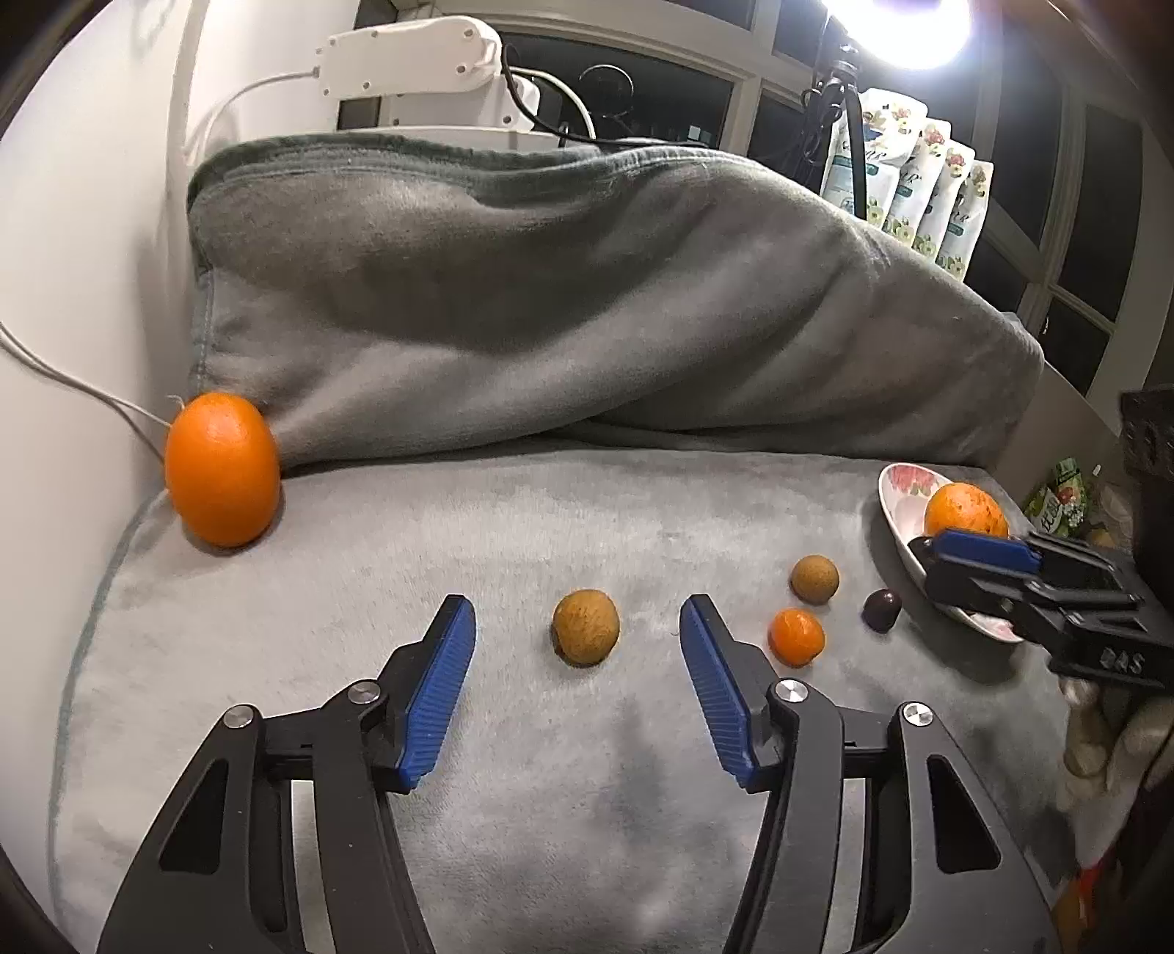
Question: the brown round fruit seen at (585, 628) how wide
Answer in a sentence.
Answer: A gripper closing on the brown round fruit seen at (585, 628) needs an opening of about 0.028 m.

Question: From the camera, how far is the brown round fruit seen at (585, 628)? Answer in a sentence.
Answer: In camera coordinates, the brown round fruit seen at (585, 628) has a depth of 0.168 m.

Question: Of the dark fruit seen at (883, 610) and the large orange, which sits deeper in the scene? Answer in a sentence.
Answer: Measured from the camera, the farther of the dark fruit seen at (883, 610) and the large orange is the dark fruit.

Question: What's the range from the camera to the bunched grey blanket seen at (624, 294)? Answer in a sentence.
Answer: The distance between the lens and the bunched grey blanket is 0.243 m.

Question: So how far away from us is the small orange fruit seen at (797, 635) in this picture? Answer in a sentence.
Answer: The depth of the small orange fruit seen at (797, 635) is 0.182 m.

